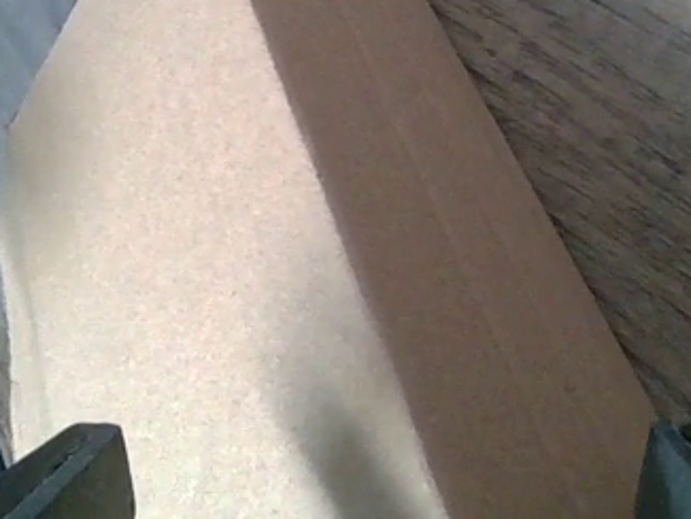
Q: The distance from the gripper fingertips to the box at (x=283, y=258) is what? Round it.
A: 3 centimetres
